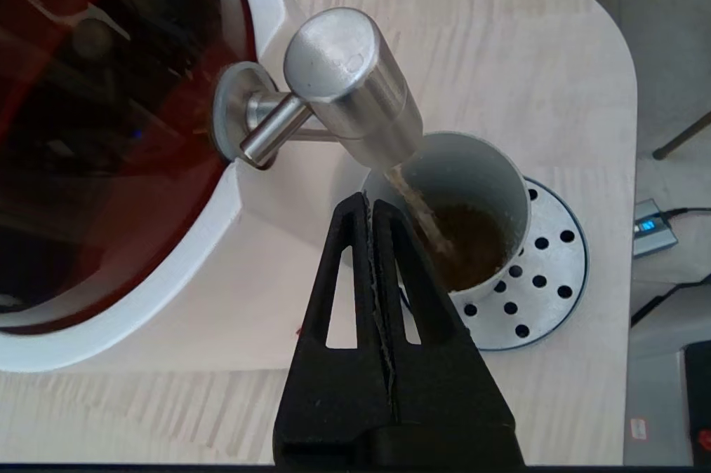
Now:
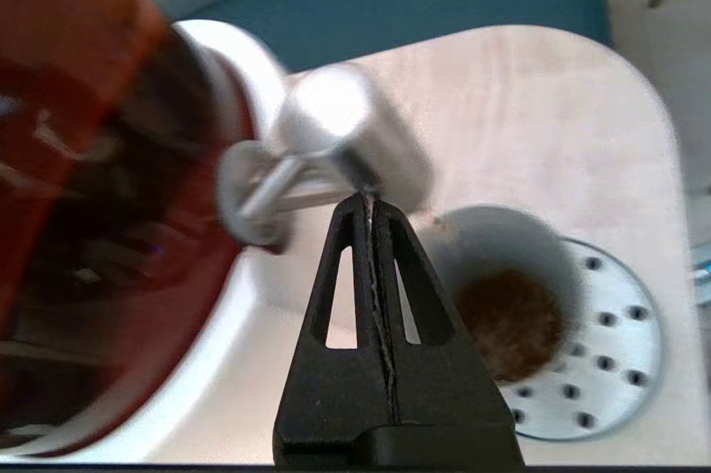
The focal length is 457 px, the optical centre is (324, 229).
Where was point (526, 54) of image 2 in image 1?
out of view
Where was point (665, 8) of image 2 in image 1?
out of view
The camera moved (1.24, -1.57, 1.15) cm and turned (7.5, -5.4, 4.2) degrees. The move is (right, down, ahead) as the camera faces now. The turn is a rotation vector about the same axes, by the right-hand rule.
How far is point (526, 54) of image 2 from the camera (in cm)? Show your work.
Match in image 1: out of view, so can't triangulate
Depth by eye ≈ 38.2 cm
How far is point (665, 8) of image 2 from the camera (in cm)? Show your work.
Match in image 1: out of view, so can't triangulate
Depth by eye ≈ 104.9 cm
